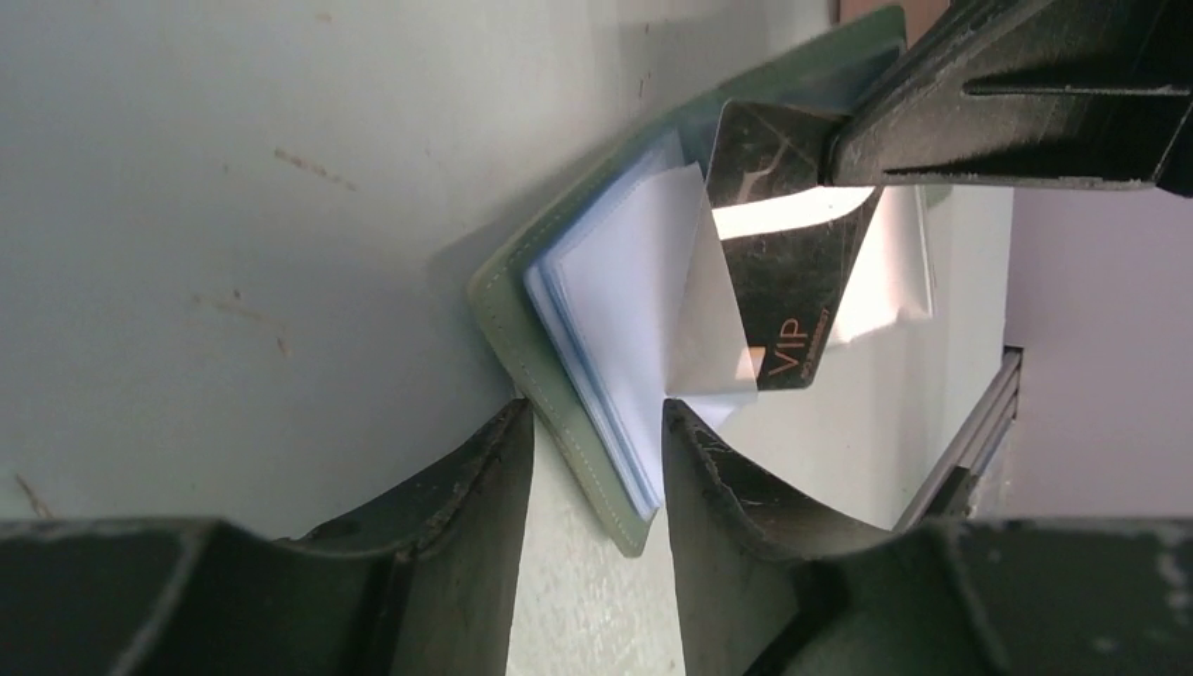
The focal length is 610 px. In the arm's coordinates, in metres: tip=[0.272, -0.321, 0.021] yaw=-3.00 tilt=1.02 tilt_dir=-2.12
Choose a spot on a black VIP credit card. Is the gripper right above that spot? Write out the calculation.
Black VIP credit card: pixel (788, 247)
Spot straight below the gripper: (572, 406)
Error right in the image ≈ 0.058 m
Error up in the image ≈ 0.040 m
Image right, in the arm's axes = (cos(yaw), sin(yaw)) = (cos(-3.00), sin(-3.00)) = (-0.990, -0.141)
Image up, in the arm's axes = (-sin(yaw), cos(yaw)) = (0.141, -0.990)
Move = error right * image right + error up * image up = 0.058 * (-0.990, -0.141) + 0.040 * (0.141, -0.990) = (-0.052, -0.048) m
Goal = tip + move = (0.272, -0.321) + (-0.052, -0.048) = (0.220, -0.369) m
Distance to move = sqrt((-0.052)^2 + (-0.048)^2) = 0.071 m
Lined up (within 0.02 m)? 0.071 >= 0.02, so no
